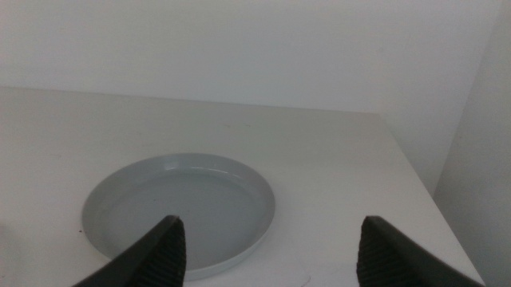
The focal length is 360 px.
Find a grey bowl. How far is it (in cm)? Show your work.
Location: (201, 187)
Edges: (97, 187), (263, 235)
Size in pixels = sqrt((263 - 97)^2 + (235 - 187)^2) = 173 px
Actual size ≈ 18.5 cm
Depth = focal length * actual size / size in pixels = 360 * 18.5 / 173 = 38.5 cm
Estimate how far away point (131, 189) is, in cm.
40.9
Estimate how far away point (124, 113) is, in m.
0.579
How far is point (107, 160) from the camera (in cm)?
46.1
